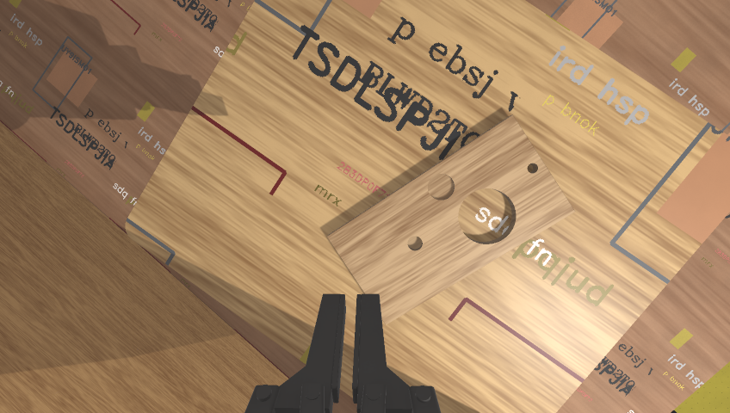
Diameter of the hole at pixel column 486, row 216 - 44 millimeters
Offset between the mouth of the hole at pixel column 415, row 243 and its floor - 6 millimeters
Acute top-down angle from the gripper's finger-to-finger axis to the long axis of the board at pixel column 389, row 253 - 33°
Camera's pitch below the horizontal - 82°
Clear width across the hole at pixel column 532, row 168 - 8 millimeters
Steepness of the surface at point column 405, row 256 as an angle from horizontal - 0°
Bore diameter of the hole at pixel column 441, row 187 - 21 millimeters
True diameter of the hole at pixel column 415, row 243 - 12 millimeters
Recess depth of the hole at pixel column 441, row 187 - 3 millimeters
